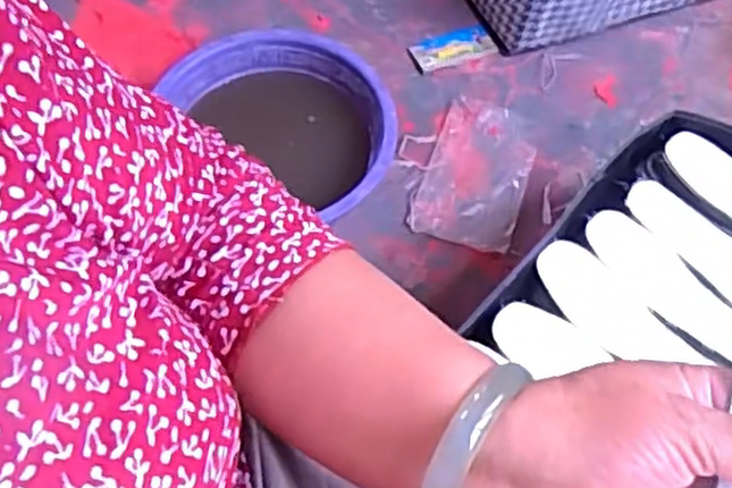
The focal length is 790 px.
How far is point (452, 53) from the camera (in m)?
1.14
